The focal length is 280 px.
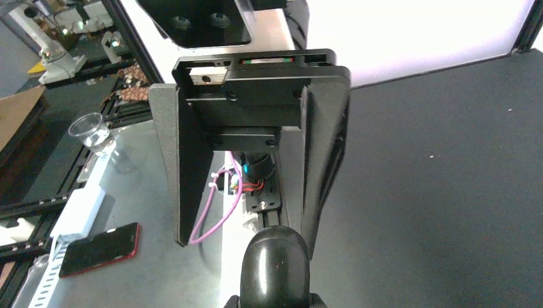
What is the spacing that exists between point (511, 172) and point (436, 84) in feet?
0.968

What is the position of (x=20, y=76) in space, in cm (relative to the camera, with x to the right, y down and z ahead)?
(-253.1, -79.7, 279.6)

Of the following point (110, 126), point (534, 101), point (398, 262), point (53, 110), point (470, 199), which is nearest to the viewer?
point (398, 262)

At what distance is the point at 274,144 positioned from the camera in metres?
0.189

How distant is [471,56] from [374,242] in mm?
690

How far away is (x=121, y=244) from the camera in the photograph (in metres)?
0.553

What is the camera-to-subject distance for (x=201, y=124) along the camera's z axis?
0.582 ft

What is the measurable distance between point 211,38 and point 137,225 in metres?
0.552

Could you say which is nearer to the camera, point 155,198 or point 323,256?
point 323,256

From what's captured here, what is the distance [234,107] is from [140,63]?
65.0 centimetres

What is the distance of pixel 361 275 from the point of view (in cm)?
43.6

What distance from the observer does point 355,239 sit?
18.83 inches

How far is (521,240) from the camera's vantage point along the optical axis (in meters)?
0.423

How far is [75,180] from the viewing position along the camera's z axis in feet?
2.393

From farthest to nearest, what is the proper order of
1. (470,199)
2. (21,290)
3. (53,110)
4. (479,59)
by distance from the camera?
1. (53,110)
2. (479,59)
3. (21,290)
4. (470,199)

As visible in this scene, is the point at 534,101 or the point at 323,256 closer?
the point at 323,256

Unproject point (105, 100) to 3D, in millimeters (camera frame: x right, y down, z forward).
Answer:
(-584, -196, 989)

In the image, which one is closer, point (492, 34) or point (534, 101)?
point (534, 101)

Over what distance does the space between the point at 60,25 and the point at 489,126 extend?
1.108m

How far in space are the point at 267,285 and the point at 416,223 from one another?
1.542ft

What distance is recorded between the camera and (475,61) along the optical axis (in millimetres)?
813

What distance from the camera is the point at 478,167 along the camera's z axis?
1.708ft

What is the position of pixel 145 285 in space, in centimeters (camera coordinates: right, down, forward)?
(-22.0, 23.3, 49.1)
